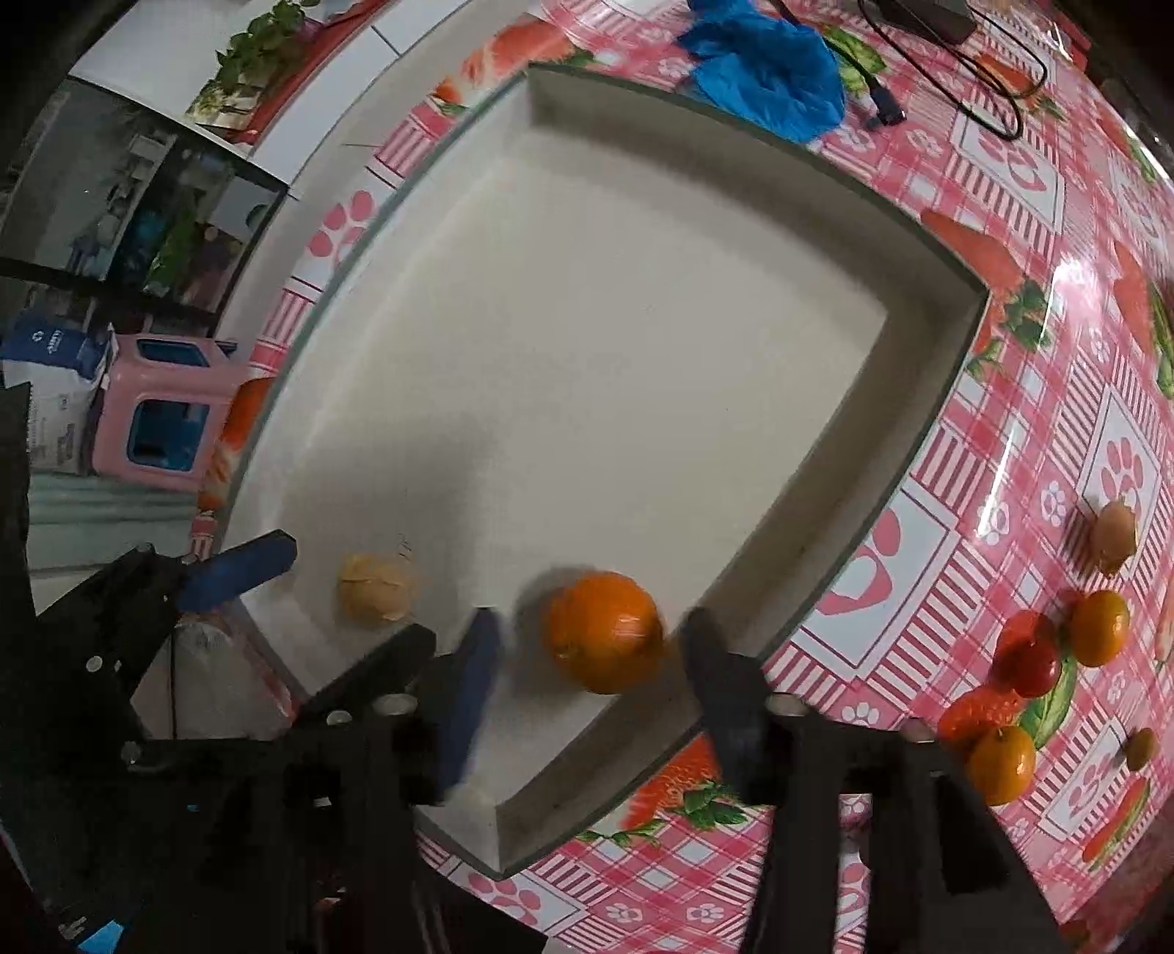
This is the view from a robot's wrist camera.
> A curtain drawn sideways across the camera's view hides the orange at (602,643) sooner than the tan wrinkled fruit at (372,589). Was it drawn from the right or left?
Right.
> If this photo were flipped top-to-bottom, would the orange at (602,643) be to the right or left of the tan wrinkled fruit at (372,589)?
Right.
